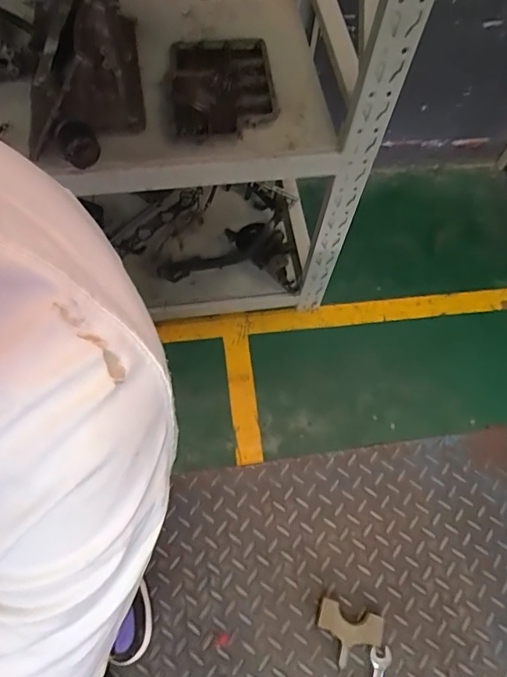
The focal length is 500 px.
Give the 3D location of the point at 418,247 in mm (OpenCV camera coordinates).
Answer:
(599, -331, 1809)

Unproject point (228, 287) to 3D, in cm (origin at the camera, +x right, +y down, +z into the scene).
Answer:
(-8.6, -17.1, 168.2)

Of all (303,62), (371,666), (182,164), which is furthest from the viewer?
(303,62)

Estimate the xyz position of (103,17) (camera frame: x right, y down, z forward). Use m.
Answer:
(-0.263, -0.561, 0.868)

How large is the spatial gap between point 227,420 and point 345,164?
2.878ft

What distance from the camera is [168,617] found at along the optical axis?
76.4 cm

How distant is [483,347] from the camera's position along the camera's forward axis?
5.752ft

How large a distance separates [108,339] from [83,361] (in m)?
0.012

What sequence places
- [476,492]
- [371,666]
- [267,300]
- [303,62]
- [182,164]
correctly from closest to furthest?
[371,666] → [476,492] → [182,164] → [303,62] → [267,300]

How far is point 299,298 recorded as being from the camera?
1.635m

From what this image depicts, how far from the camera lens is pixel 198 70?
1.107 metres

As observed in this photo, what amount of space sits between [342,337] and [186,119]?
92.8 centimetres

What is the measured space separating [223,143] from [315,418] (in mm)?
916

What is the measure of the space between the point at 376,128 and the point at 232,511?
2.566 feet

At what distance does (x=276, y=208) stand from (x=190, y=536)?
3.863 feet

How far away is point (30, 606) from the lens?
226mm

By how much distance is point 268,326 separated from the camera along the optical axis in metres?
1.713

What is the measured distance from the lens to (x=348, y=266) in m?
1.744

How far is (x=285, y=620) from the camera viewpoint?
0.769 meters

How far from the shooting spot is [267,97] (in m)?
1.102

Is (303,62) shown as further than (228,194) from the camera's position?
No

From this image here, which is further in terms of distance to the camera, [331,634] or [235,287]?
[235,287]

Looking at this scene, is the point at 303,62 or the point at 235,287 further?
the point at 235,287
